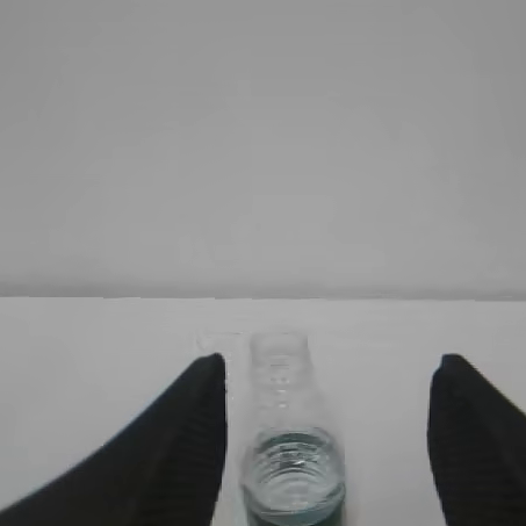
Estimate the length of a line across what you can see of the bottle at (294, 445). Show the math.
True size ≈ 5.3 cm
Endpoints: (246, 445), (338, 445)
Size in pixels = 338 - 246 = 92 px
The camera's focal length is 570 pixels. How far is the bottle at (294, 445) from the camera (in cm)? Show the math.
Distance = focal length × true size / size in pixels = 570 × 5.3 / 92 = 32.8 cm
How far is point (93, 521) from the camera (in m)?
0.066
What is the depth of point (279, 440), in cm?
32.9
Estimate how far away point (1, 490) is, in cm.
41.8
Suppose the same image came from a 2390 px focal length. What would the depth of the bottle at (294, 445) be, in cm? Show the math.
Distance = focal length × true size / size in pixels = 2390 × 5.3 / 92 = 137.7 cm
